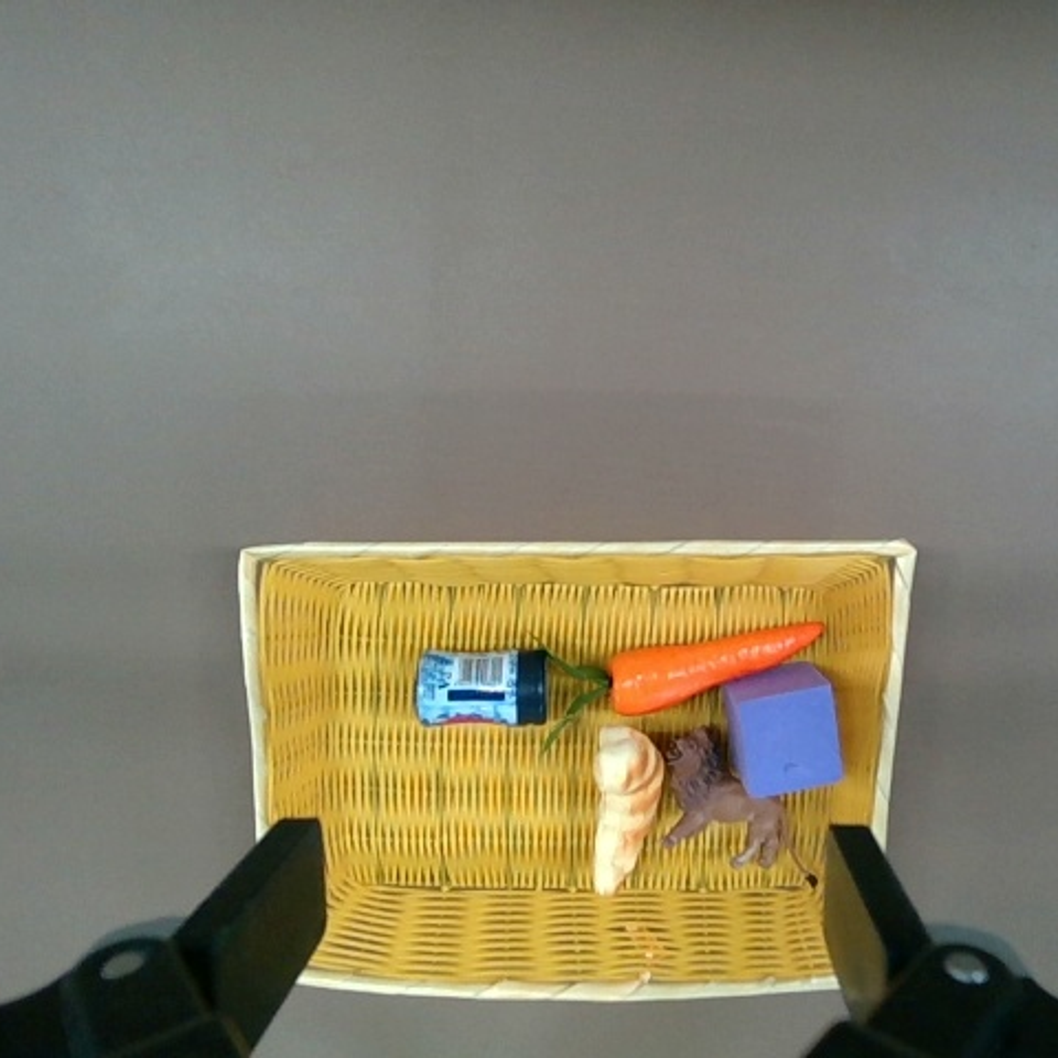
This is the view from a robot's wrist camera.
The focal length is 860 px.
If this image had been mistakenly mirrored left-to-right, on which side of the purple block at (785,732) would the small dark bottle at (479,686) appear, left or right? right
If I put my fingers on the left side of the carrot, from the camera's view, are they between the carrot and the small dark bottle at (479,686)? yes
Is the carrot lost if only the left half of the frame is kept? yes
